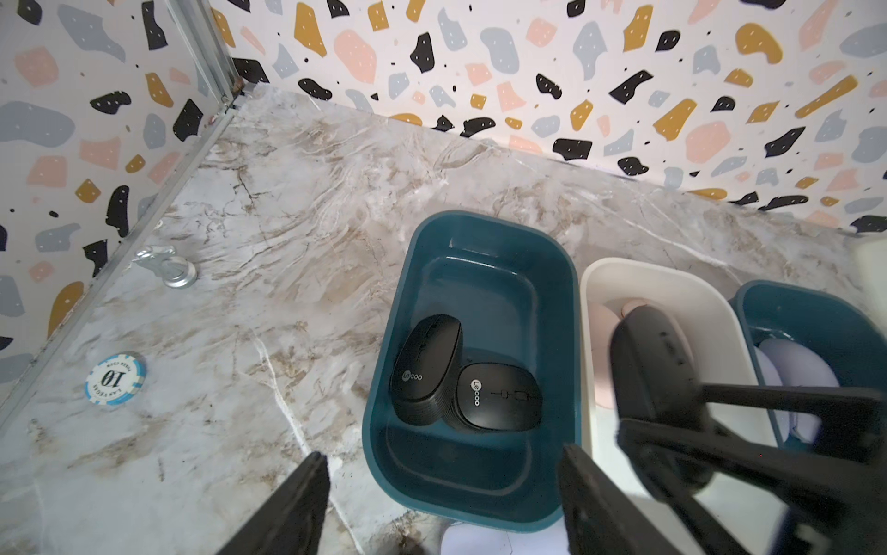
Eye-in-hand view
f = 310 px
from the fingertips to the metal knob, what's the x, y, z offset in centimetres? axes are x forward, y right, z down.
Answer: (20.2, -25.3, -6.5)
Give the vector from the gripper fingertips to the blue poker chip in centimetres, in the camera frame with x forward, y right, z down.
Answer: (17.0, -27.6, 2.2)
